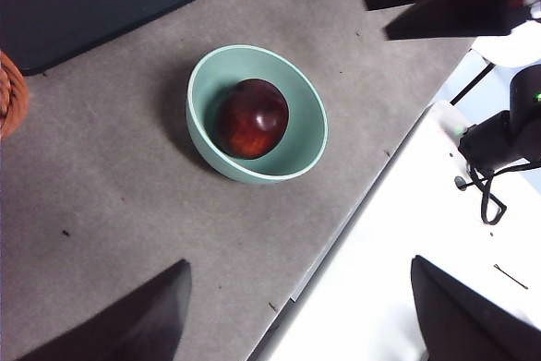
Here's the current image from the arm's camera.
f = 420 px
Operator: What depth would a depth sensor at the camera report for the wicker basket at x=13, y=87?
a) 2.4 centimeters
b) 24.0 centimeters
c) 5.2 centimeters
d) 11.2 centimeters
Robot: b) 24.0 centimeters
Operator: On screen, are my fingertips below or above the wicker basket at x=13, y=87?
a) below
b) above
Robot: a) below
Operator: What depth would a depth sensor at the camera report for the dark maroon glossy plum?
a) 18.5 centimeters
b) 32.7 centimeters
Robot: b) 32.7 centimeters
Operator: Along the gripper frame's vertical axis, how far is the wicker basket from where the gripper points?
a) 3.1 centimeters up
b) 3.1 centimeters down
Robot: a) 3.1 centimeters up
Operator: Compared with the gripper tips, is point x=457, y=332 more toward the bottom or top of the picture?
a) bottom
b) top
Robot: a) bottom
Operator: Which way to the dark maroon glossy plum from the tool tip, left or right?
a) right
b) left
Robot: b) left
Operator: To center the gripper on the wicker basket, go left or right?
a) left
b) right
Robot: a) left
